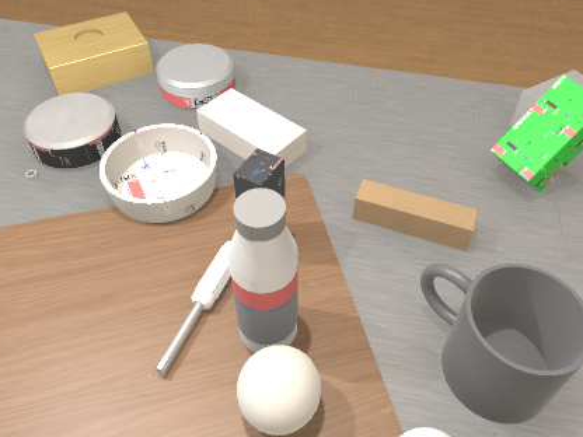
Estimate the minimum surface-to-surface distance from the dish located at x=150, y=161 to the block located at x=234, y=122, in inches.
0.9
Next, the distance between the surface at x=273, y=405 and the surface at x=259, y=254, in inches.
3.6
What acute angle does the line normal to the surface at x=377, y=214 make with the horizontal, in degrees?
0
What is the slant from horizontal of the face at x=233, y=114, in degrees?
0
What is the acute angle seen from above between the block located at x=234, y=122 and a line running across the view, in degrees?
41
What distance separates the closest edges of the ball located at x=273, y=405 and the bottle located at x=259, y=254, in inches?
0.4
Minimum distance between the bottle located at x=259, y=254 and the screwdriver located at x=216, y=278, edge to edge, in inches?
0.9
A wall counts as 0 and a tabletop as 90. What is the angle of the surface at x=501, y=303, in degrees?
0
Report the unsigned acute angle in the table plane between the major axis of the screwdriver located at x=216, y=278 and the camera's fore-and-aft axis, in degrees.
23
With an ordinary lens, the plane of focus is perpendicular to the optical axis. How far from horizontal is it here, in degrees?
40
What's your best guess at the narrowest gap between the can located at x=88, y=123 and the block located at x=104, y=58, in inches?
1.6
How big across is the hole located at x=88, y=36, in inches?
1.2
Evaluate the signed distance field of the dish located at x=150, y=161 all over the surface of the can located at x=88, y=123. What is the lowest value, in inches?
0.8
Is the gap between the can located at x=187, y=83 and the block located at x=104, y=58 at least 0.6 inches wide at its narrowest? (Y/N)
Y
